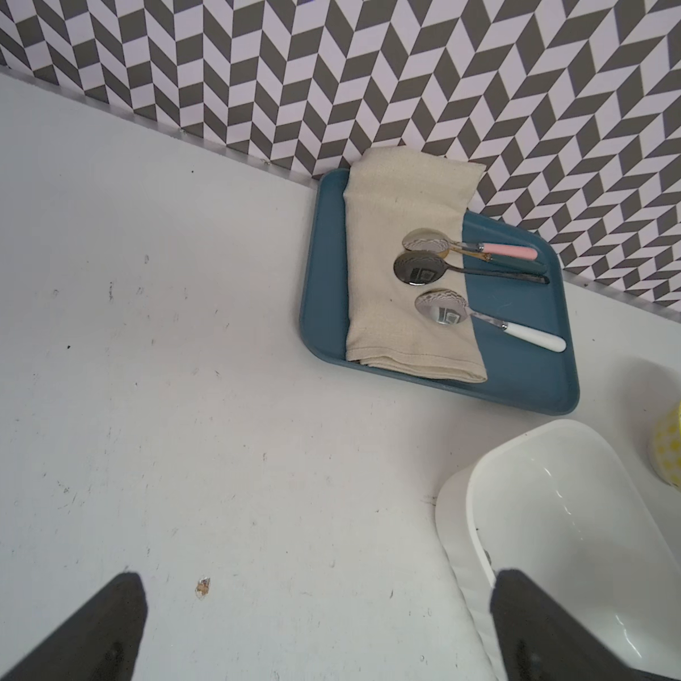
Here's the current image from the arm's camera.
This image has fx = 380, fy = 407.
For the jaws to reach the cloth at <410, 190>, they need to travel 13.9cm right, 4.7cm up and 39.1cm forward.
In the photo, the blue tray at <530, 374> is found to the right of the gripper.
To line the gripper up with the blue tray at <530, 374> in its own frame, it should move 26.7cm right and 12.0cm down.
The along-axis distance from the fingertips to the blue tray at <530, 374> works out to 29.8cm.
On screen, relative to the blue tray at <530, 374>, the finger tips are lower.
